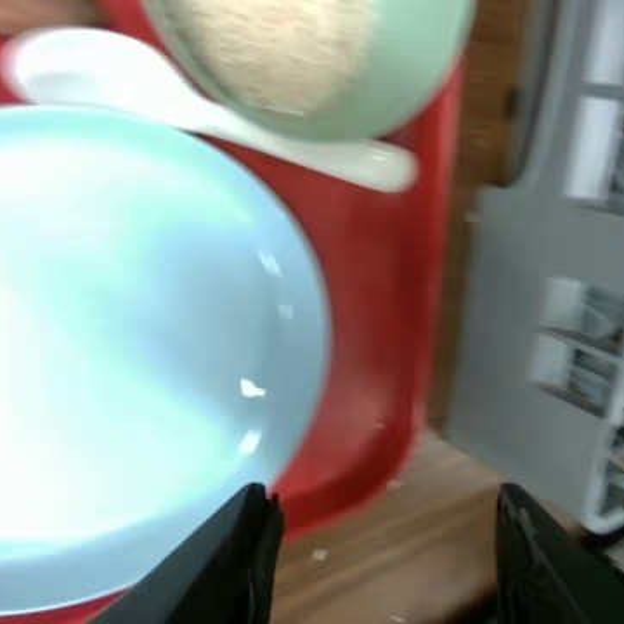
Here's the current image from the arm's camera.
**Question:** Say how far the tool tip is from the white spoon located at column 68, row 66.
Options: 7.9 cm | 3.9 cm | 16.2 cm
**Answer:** 16.2 cm

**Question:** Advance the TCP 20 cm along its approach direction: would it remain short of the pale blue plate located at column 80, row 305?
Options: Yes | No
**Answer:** No

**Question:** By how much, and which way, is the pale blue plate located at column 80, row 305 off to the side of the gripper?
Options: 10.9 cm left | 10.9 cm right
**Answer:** 10.9 cm left

